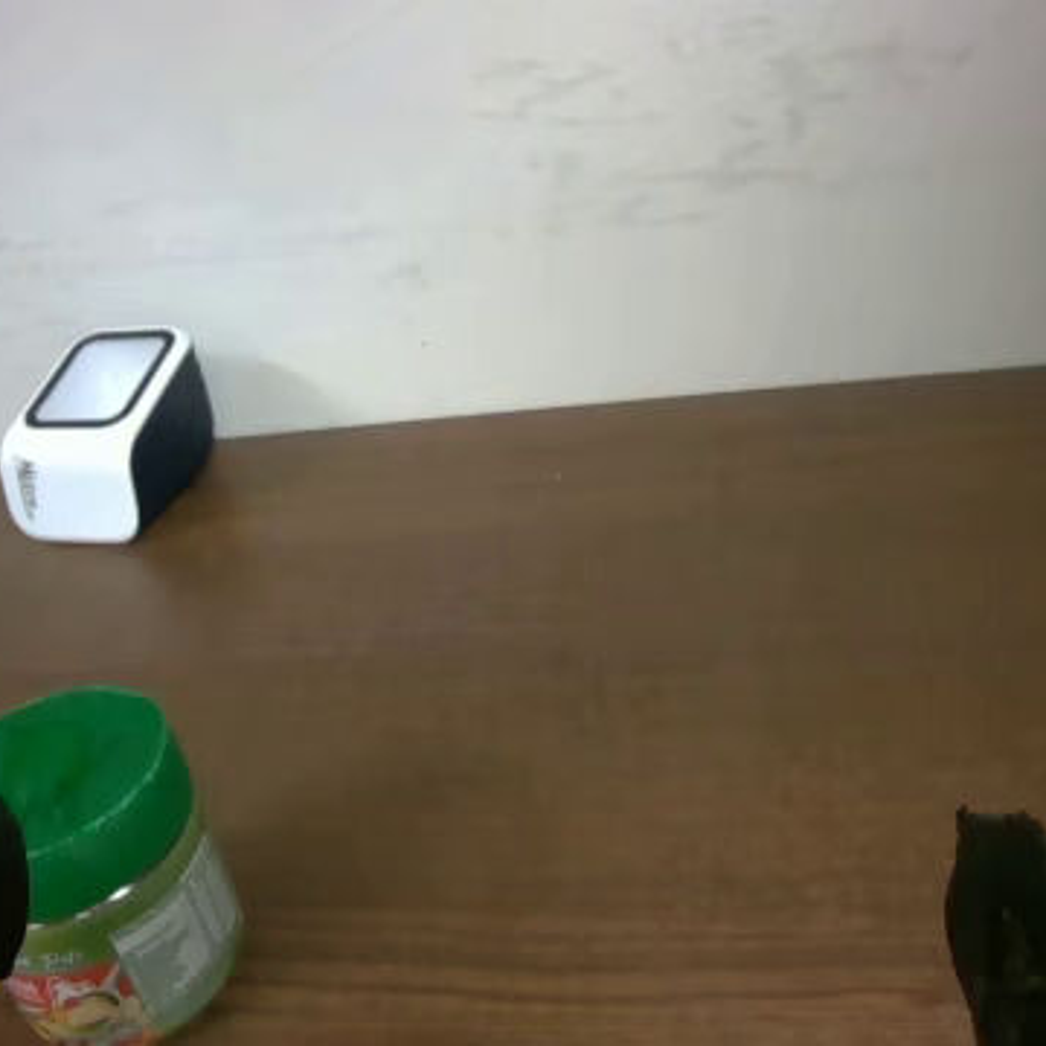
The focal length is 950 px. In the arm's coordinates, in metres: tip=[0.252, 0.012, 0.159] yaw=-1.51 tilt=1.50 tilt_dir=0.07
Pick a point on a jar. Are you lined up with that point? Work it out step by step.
Jar: at (135, 913)
Where the gripper would land, going straight down: below the image
Error right in the image ≈ -0.101 m
Error up in the image ≈ 0.097 m
Image right, in the arm's axes = (cos(yaw), sin(yaw)) = (cos(-1.51), sin(-1.51)) = (0.061, -0.998)
Image up, in the arm's axes = (-sin(yaw), cos(yaw)) = (0.998, 0.061)
Move = error right × image right + error up × image up = -0.101 × (0.061, -0.998) + 0.097 × (0.998, 0.061) = (0.091, 0.107) m
New position = tip + move = (0.252, 0.012) + (0.091, 0.107) = (0.343, 0.119) m
Length of the move = √(0.091² + 0.107²) = 0.140 m
Lined up (within 0.02 m)? 0.140 ≥ 0.02, so no
